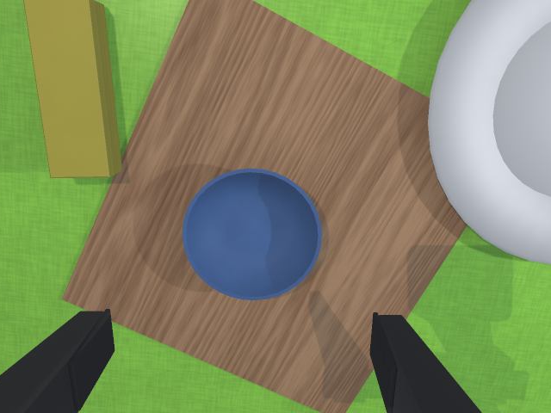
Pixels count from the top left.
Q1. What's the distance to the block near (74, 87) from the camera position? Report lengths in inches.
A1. Somewhere near 12.8 in.

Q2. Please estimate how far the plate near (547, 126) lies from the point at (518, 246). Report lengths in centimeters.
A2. Estimated: 9.8 cm.

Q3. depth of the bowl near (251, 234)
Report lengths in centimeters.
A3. The bowl near (251, 234) sits about 38.0 cm away.

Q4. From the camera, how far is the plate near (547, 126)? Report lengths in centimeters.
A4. Estimated at 35.3 cm.

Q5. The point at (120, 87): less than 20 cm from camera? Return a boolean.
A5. False

